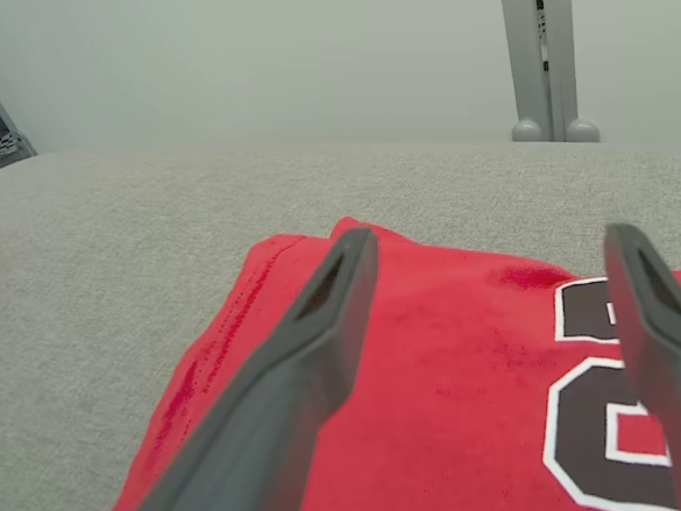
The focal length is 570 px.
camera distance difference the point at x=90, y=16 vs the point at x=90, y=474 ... 65.6cm.
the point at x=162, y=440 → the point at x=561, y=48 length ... 57.0cm.
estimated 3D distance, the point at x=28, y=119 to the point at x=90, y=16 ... 34.0cm.
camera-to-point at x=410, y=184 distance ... 37.3cm.
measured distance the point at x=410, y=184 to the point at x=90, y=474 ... 22.4cm.
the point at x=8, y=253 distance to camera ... 45.2cm.
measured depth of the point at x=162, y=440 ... 22.2cm.
